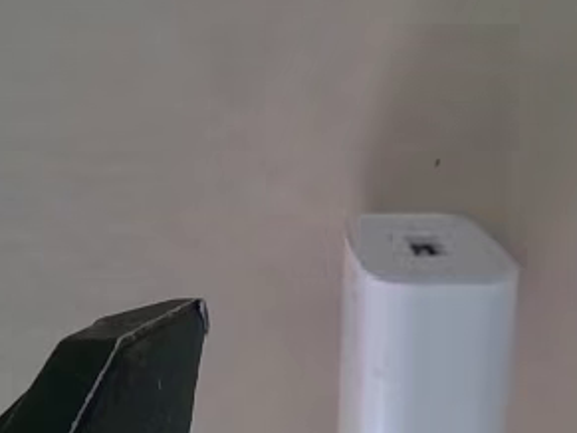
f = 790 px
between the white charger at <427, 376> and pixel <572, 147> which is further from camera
Pixel <572, 147>.
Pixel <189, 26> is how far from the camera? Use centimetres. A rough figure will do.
13 centimetres.
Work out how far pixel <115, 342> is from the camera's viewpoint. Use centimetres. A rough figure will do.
8 centimetres.
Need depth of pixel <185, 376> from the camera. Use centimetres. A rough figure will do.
10 centimetres.
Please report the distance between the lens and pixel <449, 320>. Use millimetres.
111 millimetres.
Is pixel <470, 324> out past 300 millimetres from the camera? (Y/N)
N.
